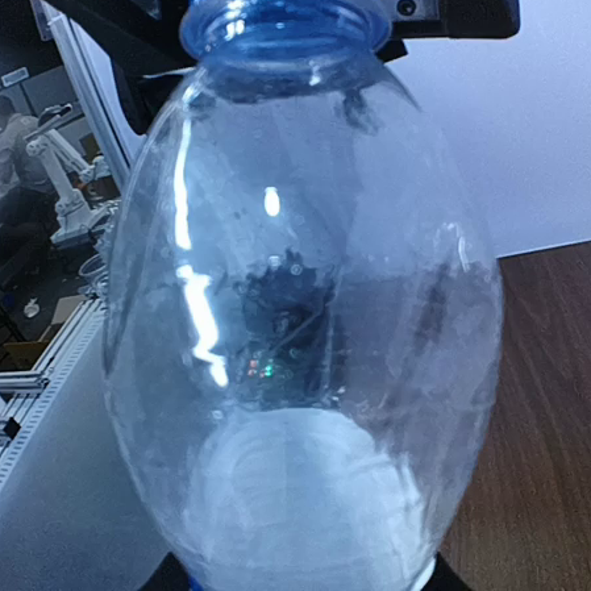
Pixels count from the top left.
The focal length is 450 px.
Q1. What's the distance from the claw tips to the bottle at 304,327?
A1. 62mm

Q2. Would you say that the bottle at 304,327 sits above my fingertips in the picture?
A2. yes

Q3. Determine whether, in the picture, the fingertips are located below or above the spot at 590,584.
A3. above

